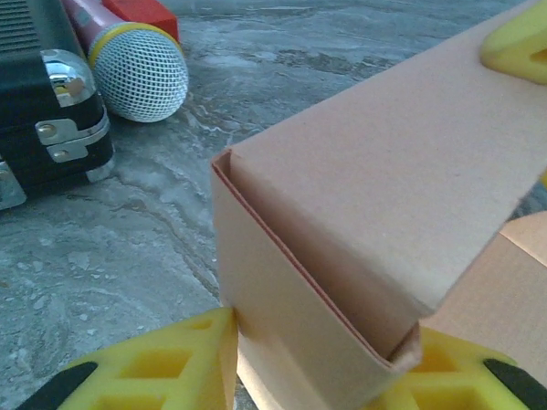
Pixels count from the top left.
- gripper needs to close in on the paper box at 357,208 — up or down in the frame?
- up
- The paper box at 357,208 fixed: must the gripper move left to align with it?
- no
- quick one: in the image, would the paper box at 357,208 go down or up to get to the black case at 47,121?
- up
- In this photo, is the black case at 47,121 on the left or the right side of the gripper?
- left
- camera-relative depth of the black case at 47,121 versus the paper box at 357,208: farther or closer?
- farther
